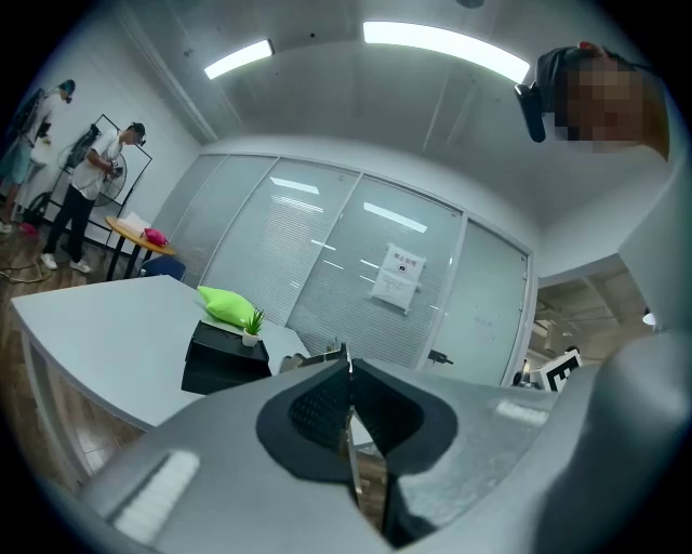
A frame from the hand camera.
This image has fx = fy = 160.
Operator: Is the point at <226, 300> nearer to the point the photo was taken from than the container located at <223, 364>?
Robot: No
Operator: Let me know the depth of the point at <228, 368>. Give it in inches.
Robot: 14.3 in
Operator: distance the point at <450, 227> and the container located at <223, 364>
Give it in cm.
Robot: 172.9 cm
